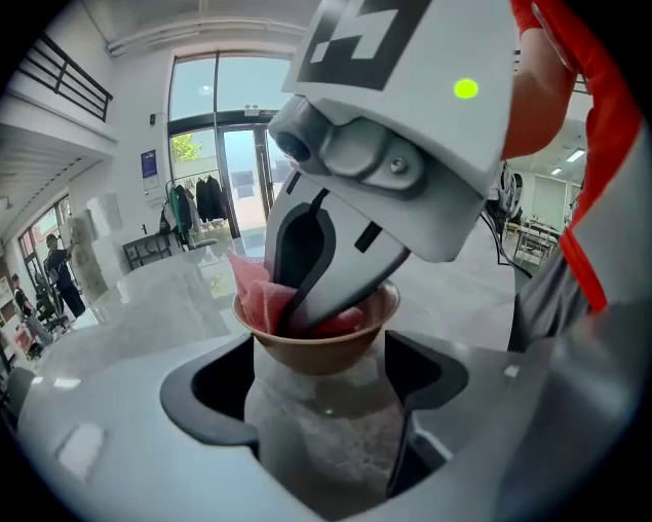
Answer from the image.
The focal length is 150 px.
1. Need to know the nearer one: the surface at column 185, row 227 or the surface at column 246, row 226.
surface at column 185, row 227
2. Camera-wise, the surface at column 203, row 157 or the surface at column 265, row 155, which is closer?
surface at column 203, row 157
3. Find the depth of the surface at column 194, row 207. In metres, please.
2.02
